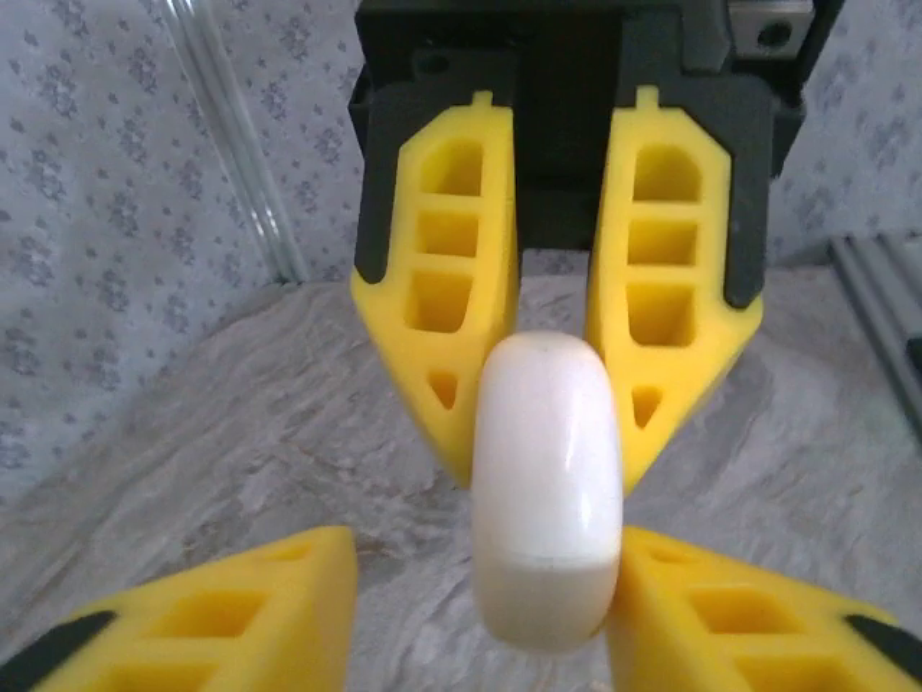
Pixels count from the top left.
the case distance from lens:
71mm
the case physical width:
20mm
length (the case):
44mm
